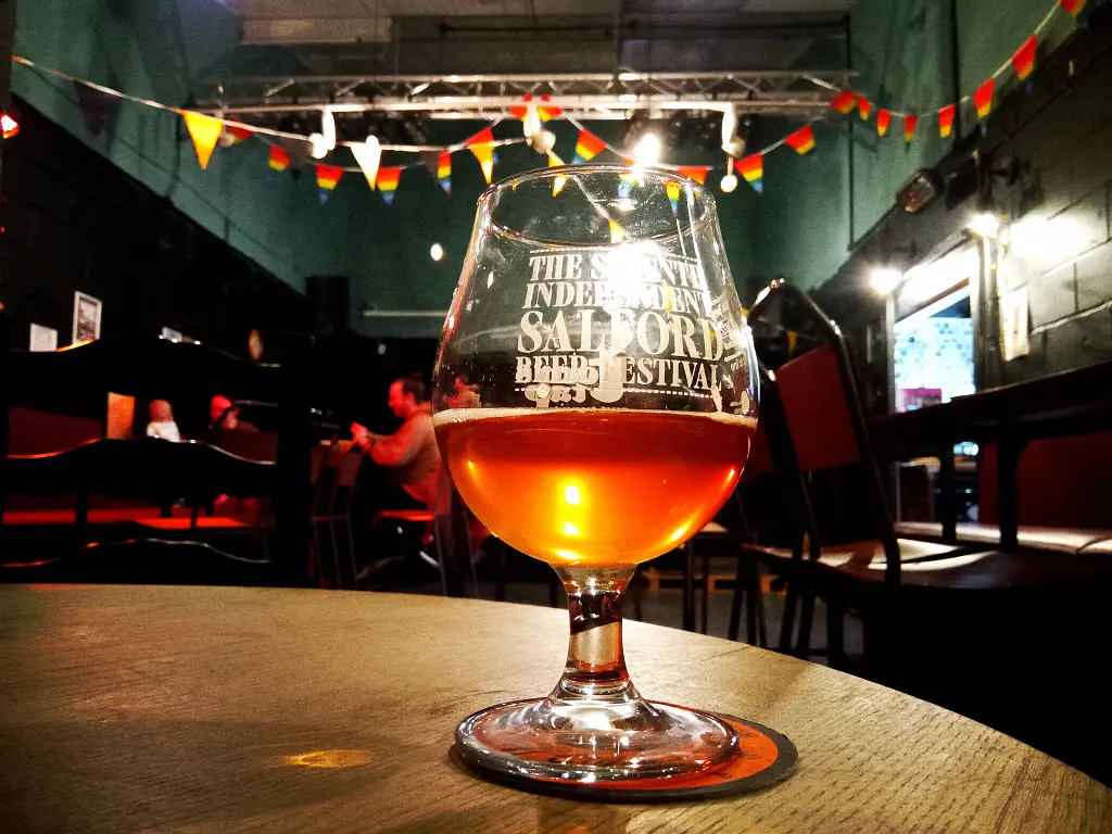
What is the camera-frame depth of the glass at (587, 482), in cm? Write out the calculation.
Edges: (591, 163), (591, 784)
Physical size across the line of sight ≈ 17.2 cm
Size in the image = 784 - 163 = 621 px
Focal length ≈ 900 px
Distance = focal length · physical size / size in the image = 900 · 17.2 / 621 = 24.9 cm
